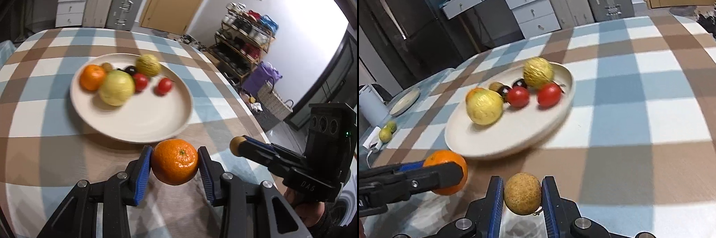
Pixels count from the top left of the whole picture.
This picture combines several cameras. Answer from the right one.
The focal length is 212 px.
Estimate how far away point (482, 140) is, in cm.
29.6
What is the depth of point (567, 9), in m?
1.580
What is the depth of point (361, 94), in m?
0.956
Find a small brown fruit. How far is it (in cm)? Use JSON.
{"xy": [522, 194], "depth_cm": 11.5}
